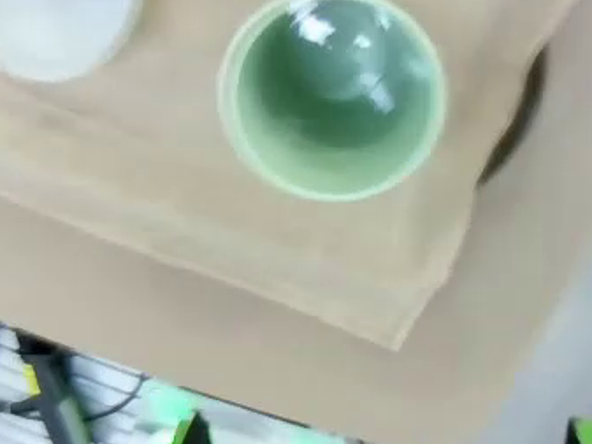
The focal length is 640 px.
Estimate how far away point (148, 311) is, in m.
0.476
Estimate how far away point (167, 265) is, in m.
0.459
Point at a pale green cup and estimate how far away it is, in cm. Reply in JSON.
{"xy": [332, 93], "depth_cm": 40.3}
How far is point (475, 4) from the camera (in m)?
0.378
